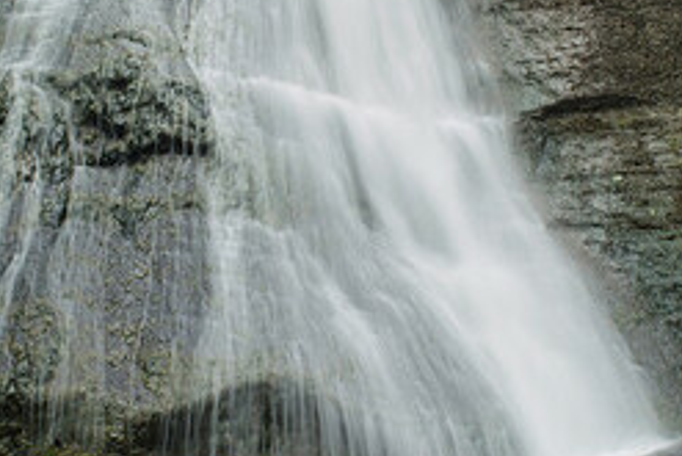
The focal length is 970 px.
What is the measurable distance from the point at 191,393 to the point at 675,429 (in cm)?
312

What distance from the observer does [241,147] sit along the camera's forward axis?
7240 mm

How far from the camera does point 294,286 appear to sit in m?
6.46

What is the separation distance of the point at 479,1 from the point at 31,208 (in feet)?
16.4

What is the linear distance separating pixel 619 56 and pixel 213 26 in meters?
3.69

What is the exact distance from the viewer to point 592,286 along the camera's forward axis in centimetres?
743

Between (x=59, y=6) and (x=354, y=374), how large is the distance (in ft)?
15.4

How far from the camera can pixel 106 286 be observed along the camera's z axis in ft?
20.3

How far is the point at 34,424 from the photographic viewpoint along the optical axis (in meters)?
5.43

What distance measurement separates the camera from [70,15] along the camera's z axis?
8.43 metres

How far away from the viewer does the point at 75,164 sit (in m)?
6.90

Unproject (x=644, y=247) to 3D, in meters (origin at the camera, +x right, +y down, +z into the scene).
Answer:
(2.30, 0.13, 7.62)

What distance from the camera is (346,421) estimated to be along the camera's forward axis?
574cm

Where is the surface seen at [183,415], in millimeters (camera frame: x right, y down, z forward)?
(-884, 1030, 5542)

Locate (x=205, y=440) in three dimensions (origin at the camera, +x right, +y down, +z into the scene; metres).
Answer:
(-0.75, 1.16, 5.51)

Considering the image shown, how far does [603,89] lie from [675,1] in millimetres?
1499

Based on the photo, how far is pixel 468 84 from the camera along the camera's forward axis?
9014 millimetres

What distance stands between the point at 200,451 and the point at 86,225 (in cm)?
187
